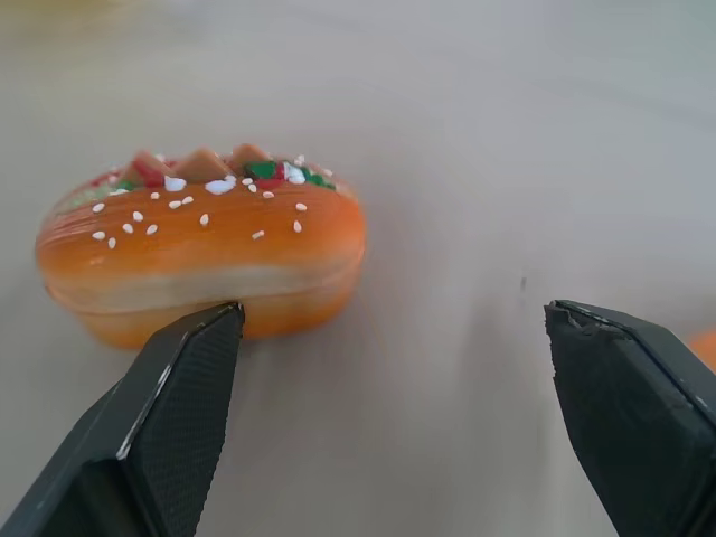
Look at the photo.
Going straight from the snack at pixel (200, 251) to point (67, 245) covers 0.029 metres.
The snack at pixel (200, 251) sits 0.098 metres from the camera.
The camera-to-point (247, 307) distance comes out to 0.104 metres.
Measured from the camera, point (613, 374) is 0.072 metres away.
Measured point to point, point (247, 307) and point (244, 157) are 0.036 metres apart.
